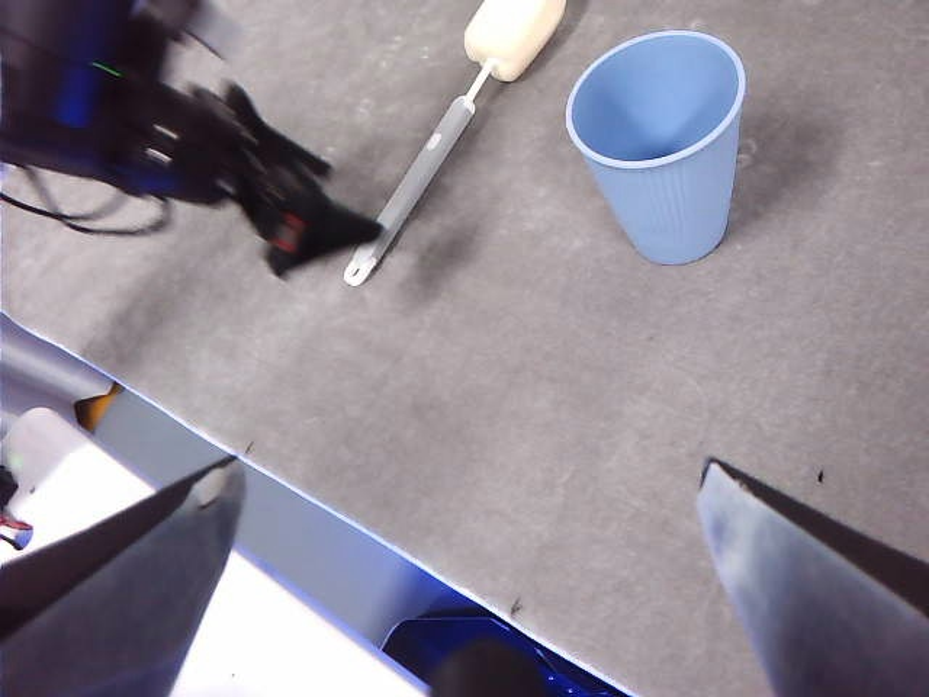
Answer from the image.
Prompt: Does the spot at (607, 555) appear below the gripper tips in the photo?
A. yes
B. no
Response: A. yes

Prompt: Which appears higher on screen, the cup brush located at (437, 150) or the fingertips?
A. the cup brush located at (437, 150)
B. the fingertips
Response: A. the cup brush located at (437, 150)

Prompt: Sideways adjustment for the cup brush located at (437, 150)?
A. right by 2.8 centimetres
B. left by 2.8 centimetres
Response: B. left by 2.8 centimetres

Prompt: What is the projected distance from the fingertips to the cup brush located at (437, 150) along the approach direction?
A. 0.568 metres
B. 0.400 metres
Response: B. 0.400 metres

